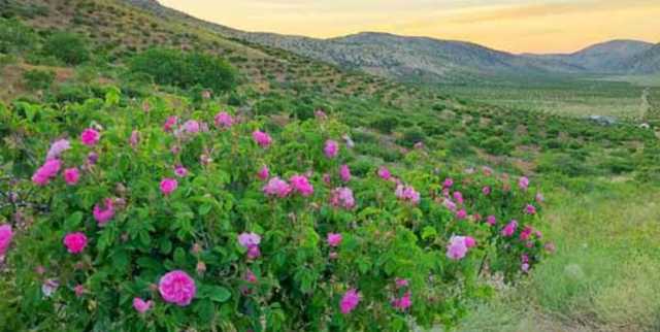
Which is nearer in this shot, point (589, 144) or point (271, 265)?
point (271, 265)

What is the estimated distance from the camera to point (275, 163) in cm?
369

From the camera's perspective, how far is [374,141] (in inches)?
847

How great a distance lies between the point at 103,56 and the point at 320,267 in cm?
3019

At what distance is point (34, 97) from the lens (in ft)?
57.7

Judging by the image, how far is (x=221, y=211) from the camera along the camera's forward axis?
257 cm

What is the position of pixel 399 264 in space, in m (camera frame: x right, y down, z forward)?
(0.31, 0.44, 2.93)

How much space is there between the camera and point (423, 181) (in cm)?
447

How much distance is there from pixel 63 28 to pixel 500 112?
27496 mm

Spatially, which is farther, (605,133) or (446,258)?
(605,133)

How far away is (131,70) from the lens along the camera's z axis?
26406mm

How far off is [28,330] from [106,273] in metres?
0.94

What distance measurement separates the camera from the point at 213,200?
249cm

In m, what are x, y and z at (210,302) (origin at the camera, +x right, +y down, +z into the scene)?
(-0.45, 0.52, 2.46)

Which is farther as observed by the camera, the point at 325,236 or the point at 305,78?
the point at 305,78

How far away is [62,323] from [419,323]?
1.86 meters

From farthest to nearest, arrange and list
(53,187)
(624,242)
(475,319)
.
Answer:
(624,242), (475,319), (53,187)

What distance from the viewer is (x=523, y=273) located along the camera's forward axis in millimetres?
6289

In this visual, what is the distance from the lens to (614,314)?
529 cm

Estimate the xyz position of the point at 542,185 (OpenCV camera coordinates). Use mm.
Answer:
(5307, 475, 16219)

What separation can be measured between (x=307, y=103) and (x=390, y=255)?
25.2 m

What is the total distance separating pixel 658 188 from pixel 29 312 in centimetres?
1665

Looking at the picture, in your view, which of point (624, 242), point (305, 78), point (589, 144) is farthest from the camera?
point (305, 78)
